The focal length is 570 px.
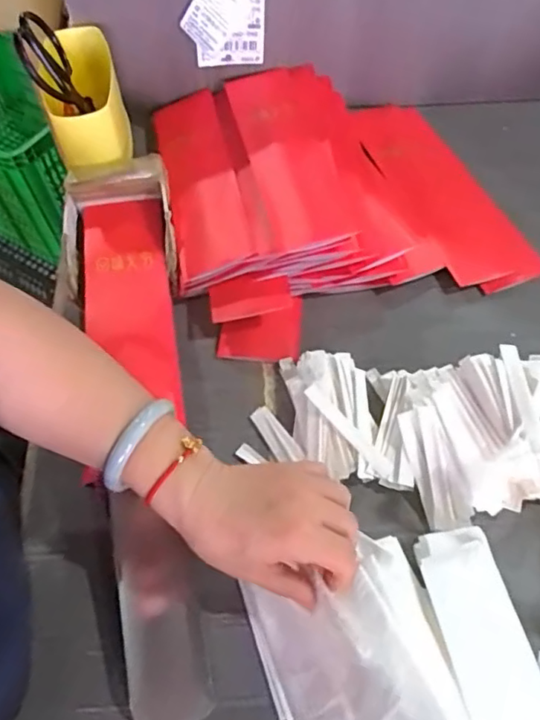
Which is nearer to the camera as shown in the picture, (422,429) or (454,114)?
(422,429)

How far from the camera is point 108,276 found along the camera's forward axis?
52.3cm

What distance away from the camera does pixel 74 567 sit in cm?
44.7

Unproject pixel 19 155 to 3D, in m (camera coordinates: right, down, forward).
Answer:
(-0.450, -0.367, 0.985)

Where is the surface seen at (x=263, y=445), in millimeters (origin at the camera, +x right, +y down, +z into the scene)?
(-6, 71, 491)

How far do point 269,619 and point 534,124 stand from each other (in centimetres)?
62.6

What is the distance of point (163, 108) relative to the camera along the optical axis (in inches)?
25.96

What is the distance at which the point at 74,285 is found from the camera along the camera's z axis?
20.84 inches

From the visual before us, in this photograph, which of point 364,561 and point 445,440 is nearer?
point 364,561

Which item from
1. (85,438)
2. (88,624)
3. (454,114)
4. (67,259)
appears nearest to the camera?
(85,438)

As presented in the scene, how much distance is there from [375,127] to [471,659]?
0.531 metres

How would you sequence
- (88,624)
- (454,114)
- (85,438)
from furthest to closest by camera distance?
(454,114) > (88,624) > (85,438)

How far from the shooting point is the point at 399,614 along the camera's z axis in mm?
399

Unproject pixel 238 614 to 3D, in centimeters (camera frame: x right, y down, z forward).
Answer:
(-2.3, 18.2, 43.5)

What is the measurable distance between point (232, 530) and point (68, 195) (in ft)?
1.215

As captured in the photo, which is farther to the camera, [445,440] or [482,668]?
[445,440]

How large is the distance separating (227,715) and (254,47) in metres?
0.628

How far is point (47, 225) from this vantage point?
114.2 cm

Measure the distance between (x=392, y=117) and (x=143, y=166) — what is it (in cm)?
31.7

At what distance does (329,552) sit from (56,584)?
21.3 centimetres

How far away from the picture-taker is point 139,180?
0.556 meters

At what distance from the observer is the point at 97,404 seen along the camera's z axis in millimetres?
377

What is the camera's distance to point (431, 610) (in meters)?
0.412
